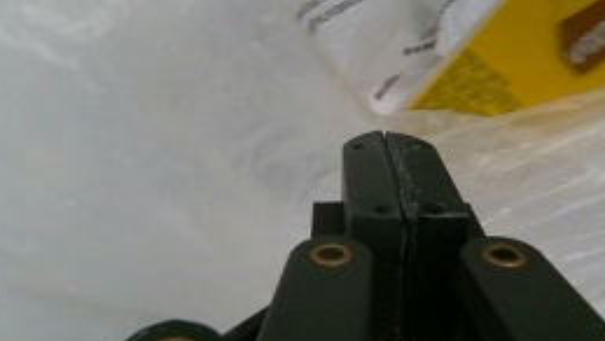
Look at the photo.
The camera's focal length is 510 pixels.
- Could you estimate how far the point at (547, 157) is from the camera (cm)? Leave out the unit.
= 22
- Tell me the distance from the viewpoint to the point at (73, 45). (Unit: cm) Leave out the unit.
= 19
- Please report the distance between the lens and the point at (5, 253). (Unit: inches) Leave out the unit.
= 6
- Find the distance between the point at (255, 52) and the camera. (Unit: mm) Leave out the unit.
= 203
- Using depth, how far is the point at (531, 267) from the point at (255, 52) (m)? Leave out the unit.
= 0.15
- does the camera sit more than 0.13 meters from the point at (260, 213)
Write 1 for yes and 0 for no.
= 1
